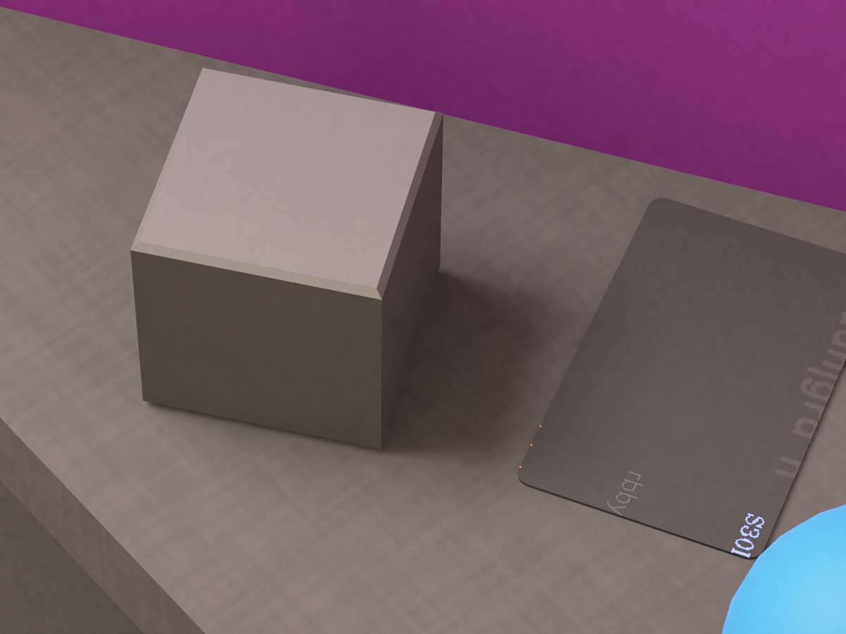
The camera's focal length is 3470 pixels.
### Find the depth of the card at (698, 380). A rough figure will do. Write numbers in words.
seven hundred forty-one millimetres

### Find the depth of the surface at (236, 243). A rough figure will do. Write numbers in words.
six hundred ninety-six millimetres

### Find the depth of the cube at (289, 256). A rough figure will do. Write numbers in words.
six hundred ninety-four millimetres

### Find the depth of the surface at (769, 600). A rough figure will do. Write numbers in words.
six hundred forty-three millimetres

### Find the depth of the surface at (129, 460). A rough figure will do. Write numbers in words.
seven hundred twenty-seven millimetres

